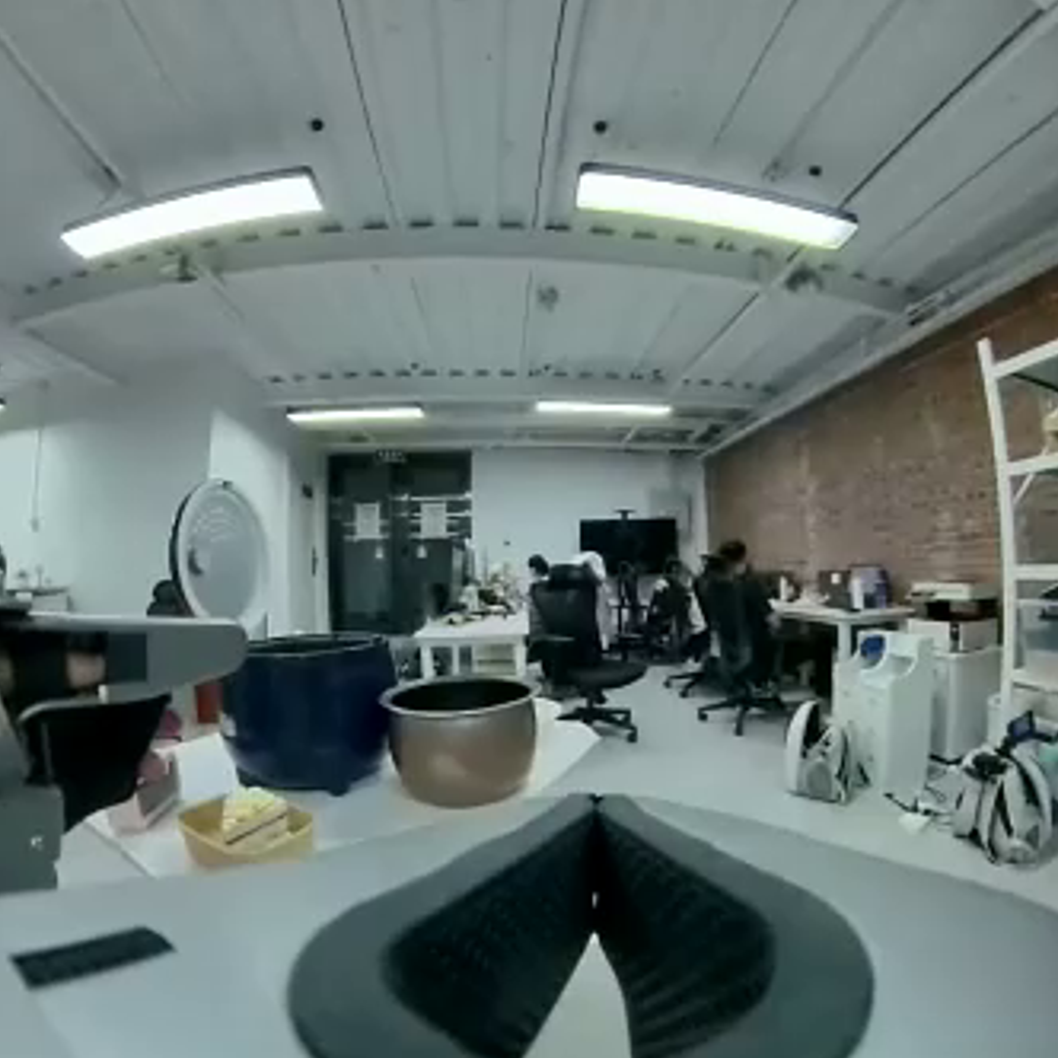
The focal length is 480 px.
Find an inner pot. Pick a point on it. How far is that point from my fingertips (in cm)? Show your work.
Where the fingertips would meet: pixel (574, 791), depth ≈ 10.7 cm
Inner pot: pixel (460, 737), depth ≈ 58.6 cm
Ahead = object depth - fingertip depth = 58.6 - 10.7 = 47.9 cm
Right of the fingertips ≈ -17.8 cm
Down from the fingertips ≈ 16.9 cm
Straight-line distance = √(ahead² + right² + down²) = √(47.9² + (-17.8)² + 16.9²) = 53.8 cm
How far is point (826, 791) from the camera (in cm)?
194.3
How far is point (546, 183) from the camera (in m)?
1.912
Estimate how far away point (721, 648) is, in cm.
293.9
